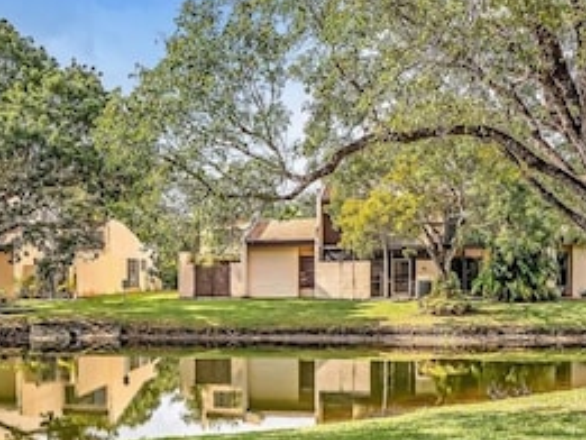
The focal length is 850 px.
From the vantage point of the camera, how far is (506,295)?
27946 mm

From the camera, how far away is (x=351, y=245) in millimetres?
27772

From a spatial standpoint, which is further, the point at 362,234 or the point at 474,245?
the point at 474,245

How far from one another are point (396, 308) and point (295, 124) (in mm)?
16592

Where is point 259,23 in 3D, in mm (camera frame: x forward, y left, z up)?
(10856, 439, 2415)

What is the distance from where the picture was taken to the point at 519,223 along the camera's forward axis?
26.3 metres

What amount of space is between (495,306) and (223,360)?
33.3ft

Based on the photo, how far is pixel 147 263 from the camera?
42.9 meters

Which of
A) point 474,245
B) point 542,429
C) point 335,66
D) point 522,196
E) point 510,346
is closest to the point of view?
point 542,429

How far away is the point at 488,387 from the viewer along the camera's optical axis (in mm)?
14468

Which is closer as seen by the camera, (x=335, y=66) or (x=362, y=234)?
(x=335, y=66)

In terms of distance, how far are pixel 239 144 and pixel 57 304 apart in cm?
2048

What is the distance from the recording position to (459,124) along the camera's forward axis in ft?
31.2

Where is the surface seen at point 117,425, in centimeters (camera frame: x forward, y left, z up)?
(1166, 248, -291)

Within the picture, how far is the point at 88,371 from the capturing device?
17.8 metres

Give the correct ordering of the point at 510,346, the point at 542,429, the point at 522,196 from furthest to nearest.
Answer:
the point at 522,196
the point at 510,346
the point at 542,429

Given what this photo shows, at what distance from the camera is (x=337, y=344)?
22.5 meters

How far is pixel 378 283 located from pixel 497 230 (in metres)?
7.13

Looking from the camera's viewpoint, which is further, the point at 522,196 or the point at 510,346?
the point at 522,196

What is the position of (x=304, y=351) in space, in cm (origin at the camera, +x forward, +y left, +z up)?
(2134, -27, -335)

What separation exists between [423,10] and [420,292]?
25091 millimetres

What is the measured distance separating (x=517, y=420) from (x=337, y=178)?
6.60m

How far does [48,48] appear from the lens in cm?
2767
